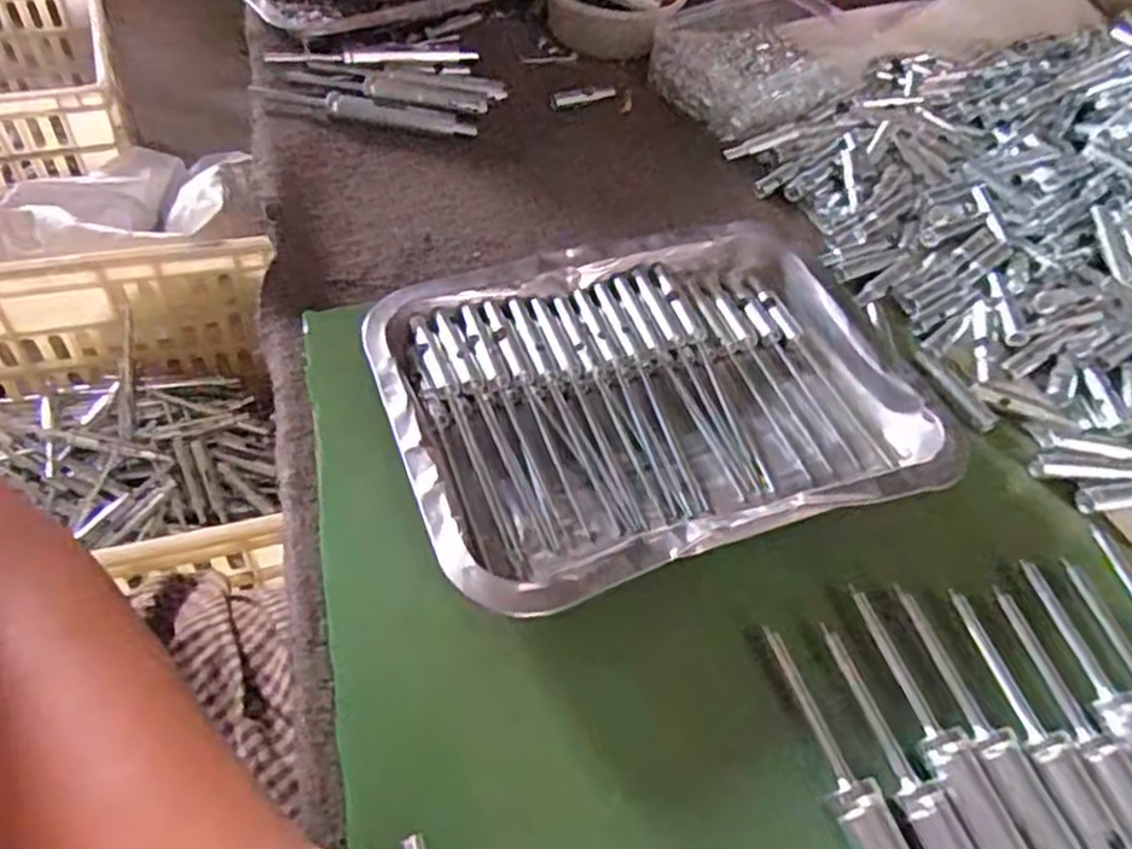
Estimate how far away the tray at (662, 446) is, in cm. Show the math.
Edge pixels: (436, 564), (936, 404)
True size ~ 25.8 cm
Apparent size = sqrt((936 - 436)**2 + (564 - 404)**2) = 525 px
Focal length ~ 800 px
Distance = focal length * true size / apparent size = 800 * 25.8 / 525 = 39.3 cm
